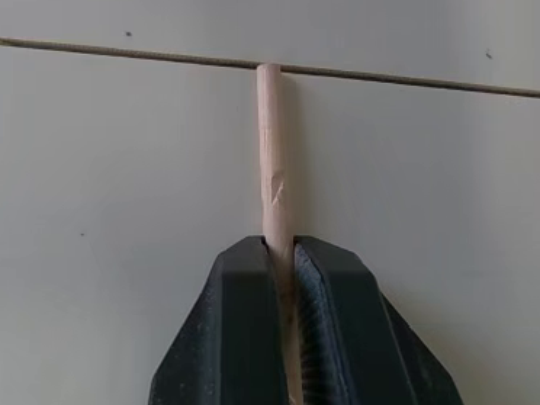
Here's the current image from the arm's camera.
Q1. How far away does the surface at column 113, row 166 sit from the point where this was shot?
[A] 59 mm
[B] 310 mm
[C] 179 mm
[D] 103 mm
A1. D

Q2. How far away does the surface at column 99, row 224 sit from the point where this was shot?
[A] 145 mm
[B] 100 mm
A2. B

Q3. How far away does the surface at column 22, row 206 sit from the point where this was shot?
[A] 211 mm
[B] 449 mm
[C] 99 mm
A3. C

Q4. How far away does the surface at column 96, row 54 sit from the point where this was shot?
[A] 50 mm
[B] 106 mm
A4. B

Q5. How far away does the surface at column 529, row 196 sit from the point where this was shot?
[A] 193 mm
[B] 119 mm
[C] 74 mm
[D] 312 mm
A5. B

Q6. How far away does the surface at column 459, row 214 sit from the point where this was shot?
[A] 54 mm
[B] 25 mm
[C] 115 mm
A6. C

